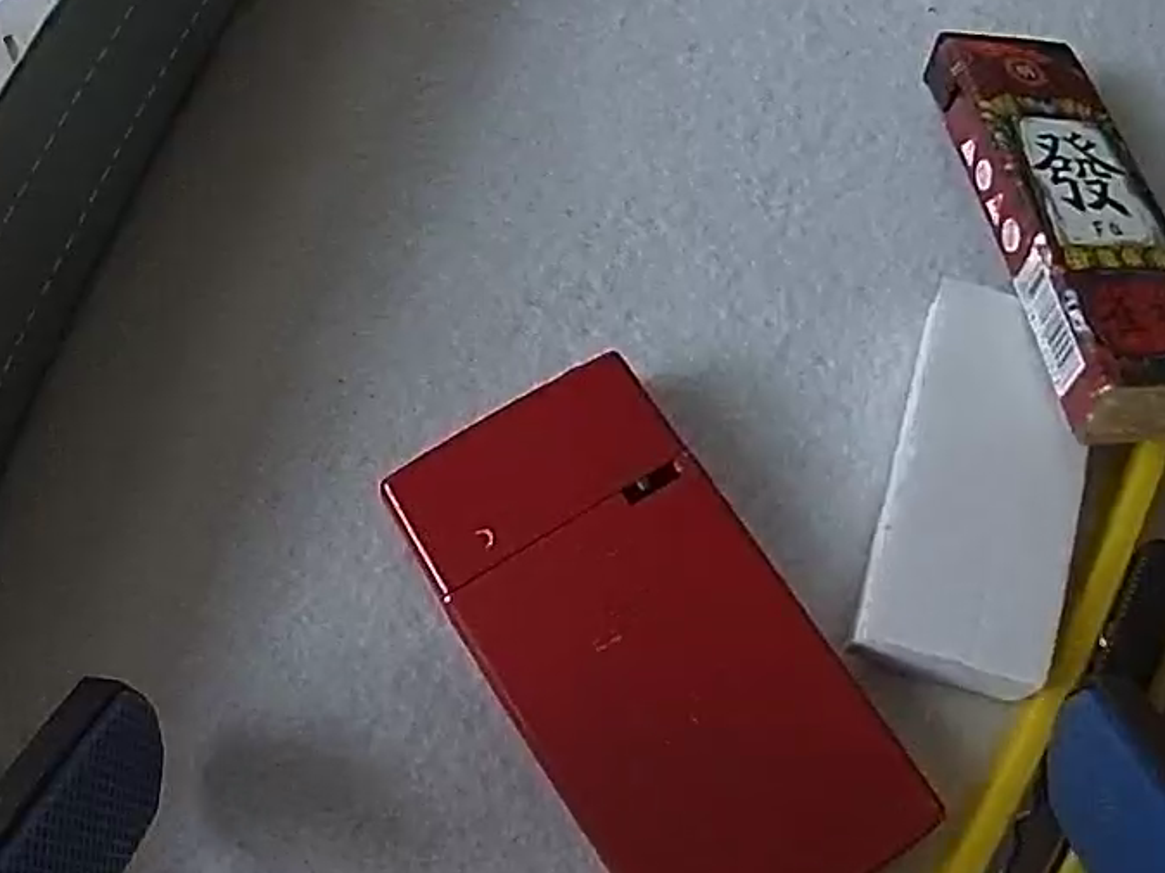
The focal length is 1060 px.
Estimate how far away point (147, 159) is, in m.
0.149
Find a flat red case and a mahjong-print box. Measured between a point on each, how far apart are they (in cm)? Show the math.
Flat red case: pixel (655, 661), depth ≈ 11.1 cm
Mahjong-print box: pixel (1079, 229), depth ≈ 12.4 cm
Offset across the image ≈ 7.4 cm
Depth offset = 12.4 − 11.1 = 1.3 cm
Distance = √(offset across the image² + depth offset²) = √(7.4² + 1.3²) = 7.5 cm
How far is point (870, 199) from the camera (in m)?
0.147
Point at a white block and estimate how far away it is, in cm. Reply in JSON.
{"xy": [975, 505], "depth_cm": 11.7}
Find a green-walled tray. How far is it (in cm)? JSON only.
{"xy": [59, 229], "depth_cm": 13.1}
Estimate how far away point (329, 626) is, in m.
0.123
